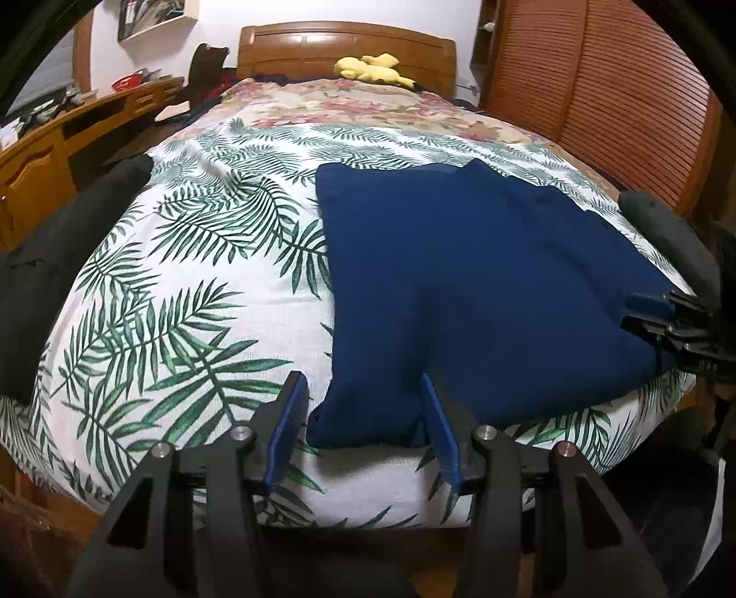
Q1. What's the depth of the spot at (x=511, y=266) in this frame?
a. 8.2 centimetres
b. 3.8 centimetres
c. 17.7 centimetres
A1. c. 17.7 centimetres

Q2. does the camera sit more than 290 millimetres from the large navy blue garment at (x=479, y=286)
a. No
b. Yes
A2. a. No

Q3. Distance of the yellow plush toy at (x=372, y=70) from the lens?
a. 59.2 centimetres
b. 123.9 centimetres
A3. b. 123.9 centimetres

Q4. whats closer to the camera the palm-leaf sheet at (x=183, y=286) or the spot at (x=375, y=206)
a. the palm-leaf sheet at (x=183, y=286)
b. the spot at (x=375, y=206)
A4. a. the palm-leaf sheet at (x=183, y=286)

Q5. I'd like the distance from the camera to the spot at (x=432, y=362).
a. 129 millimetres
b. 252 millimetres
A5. a. 129 millimetres

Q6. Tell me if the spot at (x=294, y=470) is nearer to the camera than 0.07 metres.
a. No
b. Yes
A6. a. No

